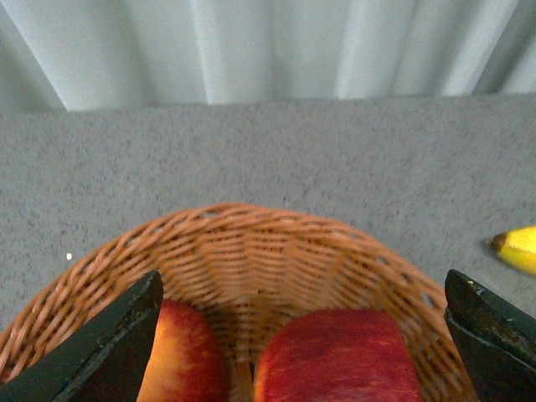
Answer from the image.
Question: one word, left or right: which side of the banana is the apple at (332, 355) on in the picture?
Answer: Left

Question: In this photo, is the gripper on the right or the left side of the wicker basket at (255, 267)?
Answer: Right

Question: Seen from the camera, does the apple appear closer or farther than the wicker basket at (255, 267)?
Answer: Closer

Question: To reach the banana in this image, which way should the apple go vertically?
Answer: Up

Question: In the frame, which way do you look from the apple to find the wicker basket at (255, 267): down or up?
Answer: Up

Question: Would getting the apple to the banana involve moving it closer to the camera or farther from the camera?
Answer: Farther

